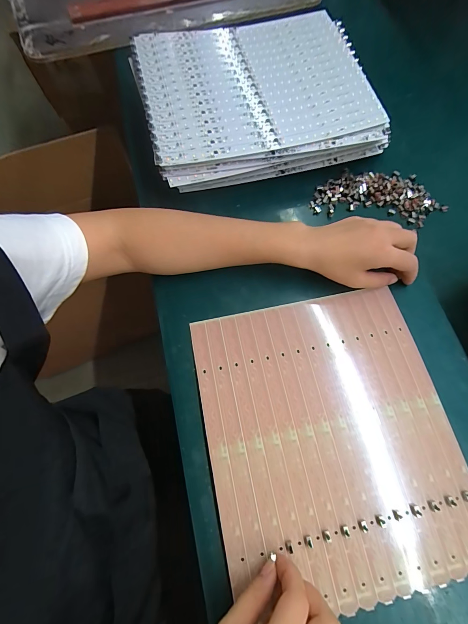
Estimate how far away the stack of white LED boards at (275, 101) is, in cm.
39.7
